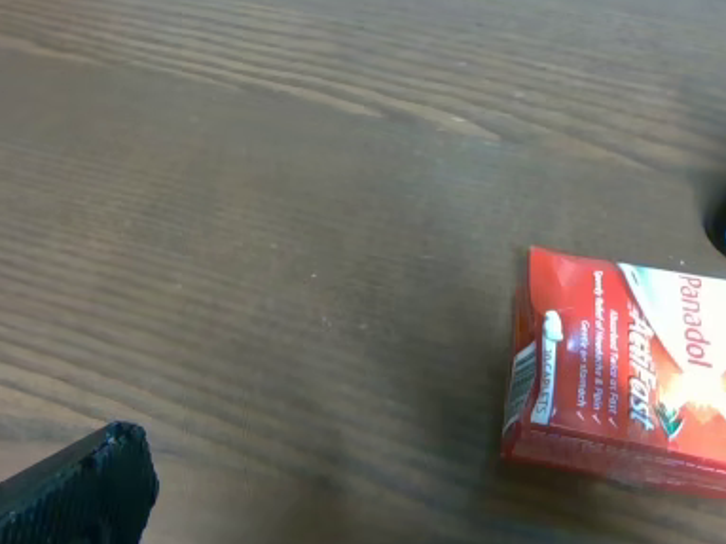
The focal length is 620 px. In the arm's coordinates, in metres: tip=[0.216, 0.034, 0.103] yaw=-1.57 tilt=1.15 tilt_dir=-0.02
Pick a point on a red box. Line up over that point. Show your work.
Red box: at (641, 362)
Spot straight below the gripper: below the image
Offset right in the image ≈ 0.075 m
Offset up in the image ≈ 0.061 m
Image right, in the arm's axes = (cos(yaw), sin(yaw)) = (cos(-1.57), sin(-1.57)) = (0.001, -1.000)
Image up, in the arm's axes = (-sin(yaw), cos(yaw)) = (1.000, 0.001)
Move = offset right * image right + offset up * image up = 0.075 * (0.001, -1.000) + 0.061 * (1.000, 0.001) = (0.061, -0.075) m
Target = tip + move = (0.216, 0.034) + (0.061, -0.075) = (0.277, -0.041) m
Distance to move = sqrt(0.061^2 + (-0.075)^2) = 0.097 m
Lined up before moving (within 0.02 m)? 0.097 >= 0.02, so no
